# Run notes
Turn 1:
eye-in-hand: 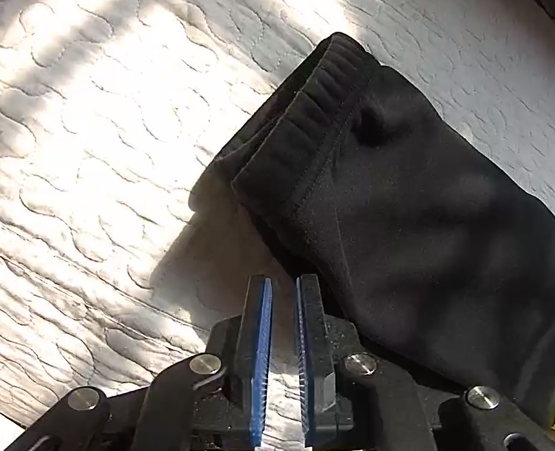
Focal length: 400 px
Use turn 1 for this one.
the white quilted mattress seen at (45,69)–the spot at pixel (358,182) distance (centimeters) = 15.8
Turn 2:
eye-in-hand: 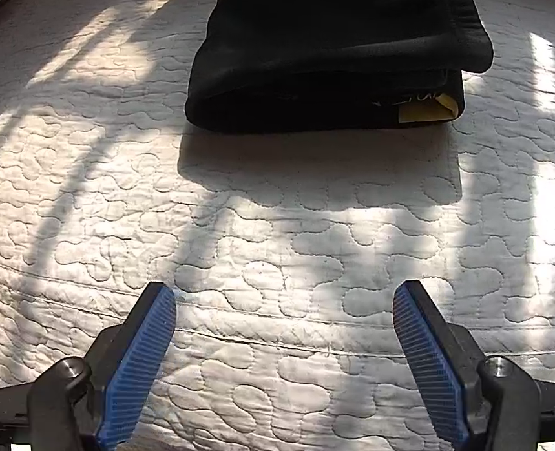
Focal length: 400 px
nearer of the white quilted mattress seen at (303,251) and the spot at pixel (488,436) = spot at pixel (488,436)
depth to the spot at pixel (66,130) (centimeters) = 29.2
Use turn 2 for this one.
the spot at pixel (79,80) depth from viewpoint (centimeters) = 32.0
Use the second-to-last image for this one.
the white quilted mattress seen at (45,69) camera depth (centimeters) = 15.2
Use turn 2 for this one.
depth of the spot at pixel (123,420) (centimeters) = 7.5
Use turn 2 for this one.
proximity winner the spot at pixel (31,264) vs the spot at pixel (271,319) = spot at pixel (271,319)
